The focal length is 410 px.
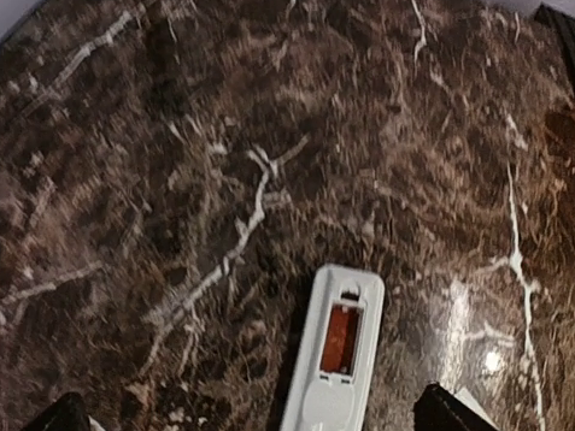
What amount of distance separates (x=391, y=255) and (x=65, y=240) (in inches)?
9.72

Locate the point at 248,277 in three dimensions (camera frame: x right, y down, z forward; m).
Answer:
(-0.027, 0.043, 0.286)

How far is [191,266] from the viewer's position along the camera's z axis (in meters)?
0.28

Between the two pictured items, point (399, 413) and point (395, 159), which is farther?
point (395, 159)

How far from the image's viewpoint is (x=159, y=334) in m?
0.26

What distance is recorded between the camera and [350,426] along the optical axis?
0.23 metres

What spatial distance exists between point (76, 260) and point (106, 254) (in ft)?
0.08

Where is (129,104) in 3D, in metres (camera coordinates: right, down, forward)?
(-0.145, -0.103, 0.353)

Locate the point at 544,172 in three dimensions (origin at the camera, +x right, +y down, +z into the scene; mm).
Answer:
(257, -39, 357)

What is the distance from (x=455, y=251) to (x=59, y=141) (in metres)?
0.35

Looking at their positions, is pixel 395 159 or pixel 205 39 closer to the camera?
pixel 395 159

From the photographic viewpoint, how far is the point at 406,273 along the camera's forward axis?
297mm

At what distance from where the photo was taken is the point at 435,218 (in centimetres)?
32.2

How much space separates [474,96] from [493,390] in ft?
0.95

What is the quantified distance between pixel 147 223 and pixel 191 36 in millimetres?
226

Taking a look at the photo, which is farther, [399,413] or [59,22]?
[59,22]

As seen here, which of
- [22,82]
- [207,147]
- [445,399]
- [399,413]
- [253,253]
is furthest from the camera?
[22,82]

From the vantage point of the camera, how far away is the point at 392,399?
0.829ft

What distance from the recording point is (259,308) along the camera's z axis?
0.28 meters

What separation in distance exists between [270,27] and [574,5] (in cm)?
53.6

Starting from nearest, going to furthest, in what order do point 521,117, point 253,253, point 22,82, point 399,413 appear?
point 399,413, point 253,253, point 22,82, point 521,117

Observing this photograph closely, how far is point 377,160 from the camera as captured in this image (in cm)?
34.3

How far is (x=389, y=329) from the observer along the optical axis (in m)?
0.28
